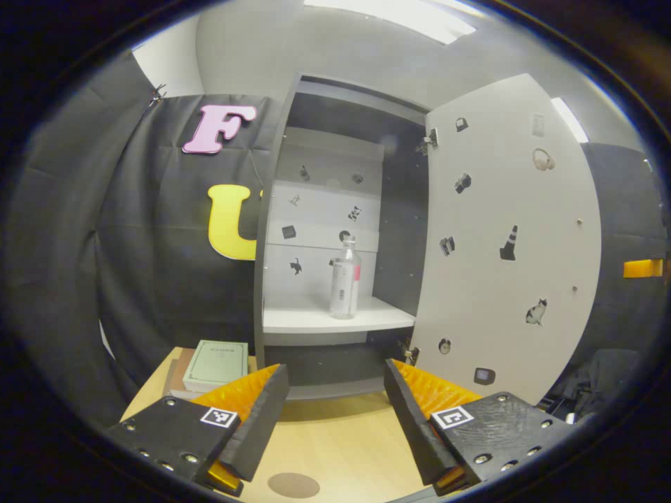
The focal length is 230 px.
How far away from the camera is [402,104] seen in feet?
1.48

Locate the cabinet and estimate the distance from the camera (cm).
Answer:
(282, 209), 66.9 cm

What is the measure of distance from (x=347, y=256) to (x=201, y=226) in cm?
60.4

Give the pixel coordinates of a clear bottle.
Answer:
(344,279)

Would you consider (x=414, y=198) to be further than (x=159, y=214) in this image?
No

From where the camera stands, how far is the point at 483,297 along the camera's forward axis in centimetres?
32.4

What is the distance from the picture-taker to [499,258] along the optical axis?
0.987 feet

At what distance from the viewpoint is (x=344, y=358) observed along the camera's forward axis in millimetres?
625

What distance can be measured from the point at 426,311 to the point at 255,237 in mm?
655

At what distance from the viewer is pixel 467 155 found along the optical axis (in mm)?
363

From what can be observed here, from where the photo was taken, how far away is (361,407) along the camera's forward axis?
0.51 meters

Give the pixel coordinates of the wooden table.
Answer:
(337, 440)

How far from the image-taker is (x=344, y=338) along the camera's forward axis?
73.2cm

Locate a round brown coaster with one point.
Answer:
(293, 485)

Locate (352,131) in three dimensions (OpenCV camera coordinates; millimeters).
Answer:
(57, -459, 652)

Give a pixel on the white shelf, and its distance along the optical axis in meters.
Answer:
[309, 320], 0.465 meters

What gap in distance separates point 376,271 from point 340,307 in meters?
0.31

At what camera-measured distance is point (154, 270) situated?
0.66 meters

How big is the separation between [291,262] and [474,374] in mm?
597

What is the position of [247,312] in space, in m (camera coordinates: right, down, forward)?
(-0.342, 0.269, 0.792)

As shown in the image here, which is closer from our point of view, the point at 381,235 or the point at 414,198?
the point at 414,198

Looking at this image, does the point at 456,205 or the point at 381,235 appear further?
the point at 381,235
